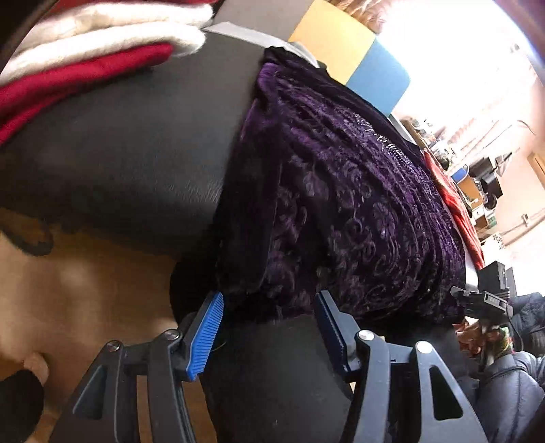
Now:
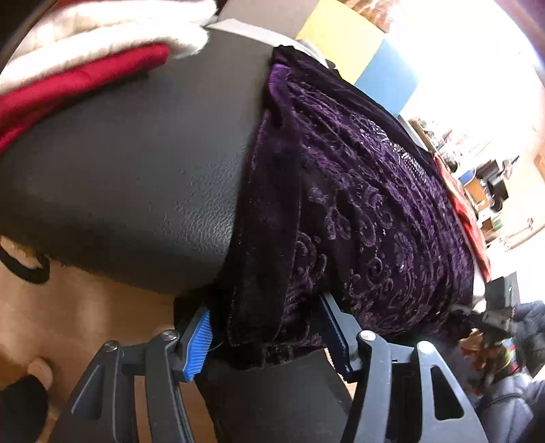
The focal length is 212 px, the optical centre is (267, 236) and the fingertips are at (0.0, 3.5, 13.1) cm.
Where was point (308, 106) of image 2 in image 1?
[293, 98]
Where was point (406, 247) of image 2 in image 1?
[386, 216]
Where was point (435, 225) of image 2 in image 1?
[420, 205]
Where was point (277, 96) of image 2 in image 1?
[265, 88]
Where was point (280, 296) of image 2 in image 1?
[264, 241]
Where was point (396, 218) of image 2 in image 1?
[376, 191]
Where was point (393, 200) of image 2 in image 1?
[373, 176]
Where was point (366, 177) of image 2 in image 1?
[345, 155]
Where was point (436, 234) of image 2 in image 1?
[420, 213]
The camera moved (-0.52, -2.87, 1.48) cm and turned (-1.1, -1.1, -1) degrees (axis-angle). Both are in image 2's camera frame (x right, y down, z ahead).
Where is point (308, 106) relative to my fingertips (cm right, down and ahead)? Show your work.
Same point in image 1: (293, 98)
Lens distortion: too large to triangulate
Estimated depth ≈ 17.3 cm
Right of the camera ≈ 3.9 cm
Down from the camera ≈ -12.5 cm
From the fingertips = (right, down, depth) − fingertips = (3.9, -12.5, 17.3) − (0.0, 3.5, 13.1) = (3.9, -16.0, 4.2) cm
Between the fingers? no
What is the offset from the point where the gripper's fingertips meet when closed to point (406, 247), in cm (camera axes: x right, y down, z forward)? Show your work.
Same point in image 1: (386, 216)
Lens distortion: too large to triangulate
Estimated depth ≈ 14.1 cm
Right of the camera ≈ 11.0 cm
Down from the camera ≈ 0.8 cm
From the fingertips = (right, down, depth) − fingertips = (11.0, 0.8, 14.1) − (0.0, 3.5, 13.1) = (11.0, -2.7, 1.0) cm
Between the fingers? no
